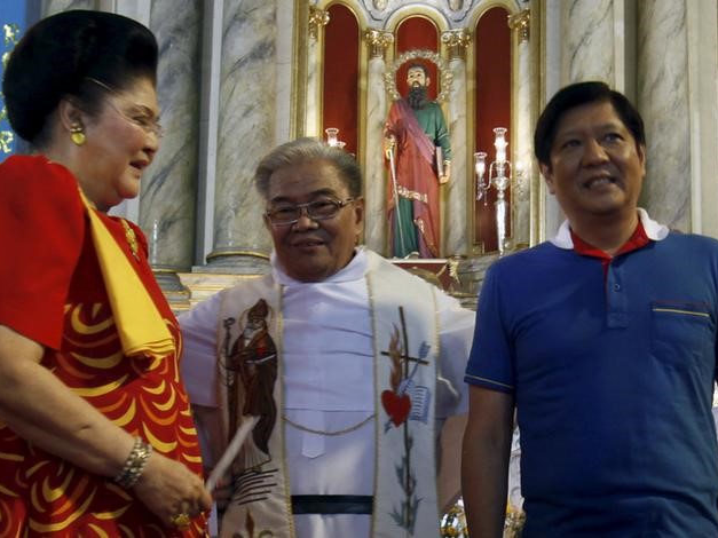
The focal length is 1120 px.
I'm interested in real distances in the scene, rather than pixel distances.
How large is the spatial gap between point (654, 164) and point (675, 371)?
6.57 meters

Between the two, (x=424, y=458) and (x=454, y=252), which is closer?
(x=424, y=458)

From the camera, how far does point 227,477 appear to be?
2.67m

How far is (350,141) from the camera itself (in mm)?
10313

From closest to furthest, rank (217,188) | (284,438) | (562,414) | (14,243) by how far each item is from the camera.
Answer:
(14,243) → (562,414) → (284,438) → (217,188)

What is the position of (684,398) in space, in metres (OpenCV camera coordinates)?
(0.61, 0.25, 2.13)

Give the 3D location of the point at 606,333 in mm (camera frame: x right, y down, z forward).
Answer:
(475, 124, 2168)

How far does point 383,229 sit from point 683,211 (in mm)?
2792

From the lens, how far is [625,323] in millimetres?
2161

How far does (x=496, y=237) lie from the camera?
9.88m

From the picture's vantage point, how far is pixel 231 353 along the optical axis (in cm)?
276

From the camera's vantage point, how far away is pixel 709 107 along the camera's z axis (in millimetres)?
8538

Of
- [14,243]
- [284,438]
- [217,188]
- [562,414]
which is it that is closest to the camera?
[14,243]

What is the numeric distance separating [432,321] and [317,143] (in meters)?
0.53

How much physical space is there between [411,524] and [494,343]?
591 mm

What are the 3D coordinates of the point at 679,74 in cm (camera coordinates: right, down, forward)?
(239, -145, 842)

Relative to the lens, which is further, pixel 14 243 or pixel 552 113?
pixel 552 113

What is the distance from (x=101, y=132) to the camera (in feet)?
6.66

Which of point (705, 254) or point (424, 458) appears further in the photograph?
point (424, 458)

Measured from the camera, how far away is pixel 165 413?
199cm

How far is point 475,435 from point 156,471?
0.74 meters

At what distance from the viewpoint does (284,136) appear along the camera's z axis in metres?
9.37

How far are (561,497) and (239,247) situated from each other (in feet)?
21.2
